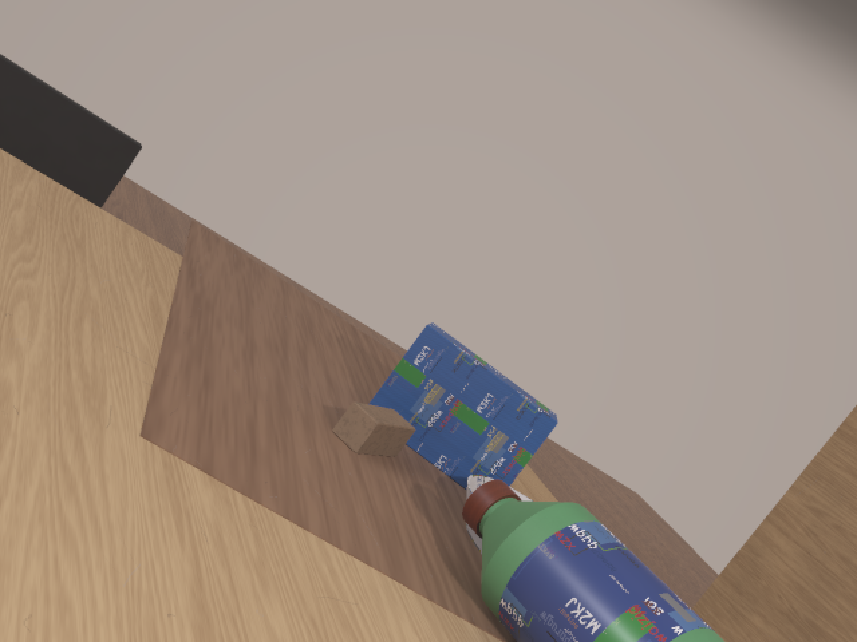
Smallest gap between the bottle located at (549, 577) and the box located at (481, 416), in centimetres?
13
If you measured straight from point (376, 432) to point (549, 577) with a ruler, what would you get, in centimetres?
17
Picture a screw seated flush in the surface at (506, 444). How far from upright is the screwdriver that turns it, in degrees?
90
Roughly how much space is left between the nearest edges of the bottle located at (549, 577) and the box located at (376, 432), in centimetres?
9
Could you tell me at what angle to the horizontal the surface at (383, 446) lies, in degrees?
90
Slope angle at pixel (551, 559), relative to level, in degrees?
68
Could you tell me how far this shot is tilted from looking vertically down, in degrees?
84
